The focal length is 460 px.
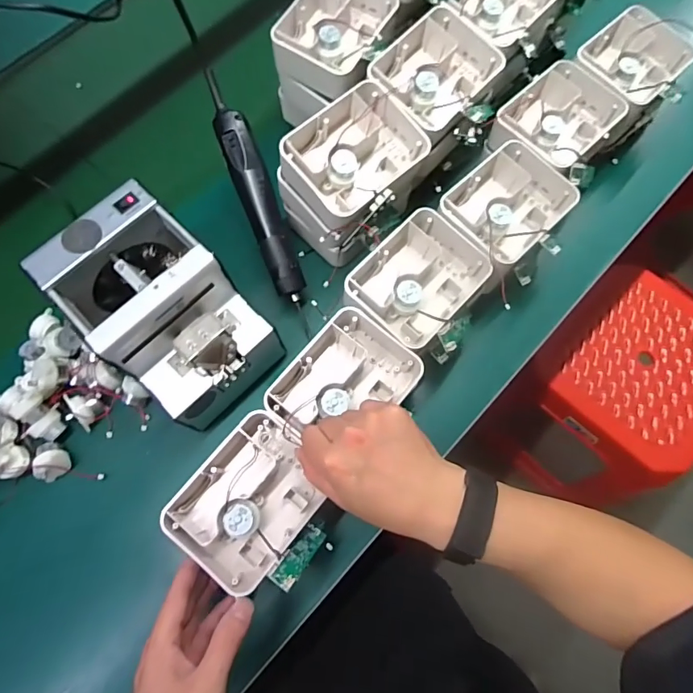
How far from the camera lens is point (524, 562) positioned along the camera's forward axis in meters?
0.34

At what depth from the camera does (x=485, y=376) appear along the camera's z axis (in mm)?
493

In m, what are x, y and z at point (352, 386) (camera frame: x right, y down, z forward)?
(0.006, 0.039, 0.445)

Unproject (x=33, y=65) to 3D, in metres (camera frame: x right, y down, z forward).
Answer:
(-0.495, -0.444, 0.725)

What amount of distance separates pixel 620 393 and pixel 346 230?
546mm

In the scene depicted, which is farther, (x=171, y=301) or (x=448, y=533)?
(x=171, y=301)

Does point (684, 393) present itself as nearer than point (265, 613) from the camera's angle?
No

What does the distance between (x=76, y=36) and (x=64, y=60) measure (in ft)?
0.14

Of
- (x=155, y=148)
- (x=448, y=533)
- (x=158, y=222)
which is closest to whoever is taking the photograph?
(x=448, y=533)

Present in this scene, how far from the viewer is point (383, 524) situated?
337 mm

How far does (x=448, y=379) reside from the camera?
501mm

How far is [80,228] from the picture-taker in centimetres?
40.1

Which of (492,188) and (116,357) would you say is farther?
(492,188)

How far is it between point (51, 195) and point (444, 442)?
0.60m

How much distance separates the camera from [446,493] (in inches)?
12.98

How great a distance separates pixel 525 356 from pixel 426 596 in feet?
1.02

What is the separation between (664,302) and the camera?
0.78 meters

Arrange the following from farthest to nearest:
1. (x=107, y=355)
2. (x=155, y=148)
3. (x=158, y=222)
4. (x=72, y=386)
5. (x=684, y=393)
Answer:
(x=684, y=393)
(x=155, y=148)
(x=72, y=386)
(x=158, y=222)
(x=107, y=355)

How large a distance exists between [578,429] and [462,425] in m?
0.39

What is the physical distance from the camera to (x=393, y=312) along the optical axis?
0.47 meters

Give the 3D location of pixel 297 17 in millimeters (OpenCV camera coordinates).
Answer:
(-54, -368, 512)

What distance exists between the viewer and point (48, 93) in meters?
0.75

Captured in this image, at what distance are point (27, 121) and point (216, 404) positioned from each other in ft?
2.13
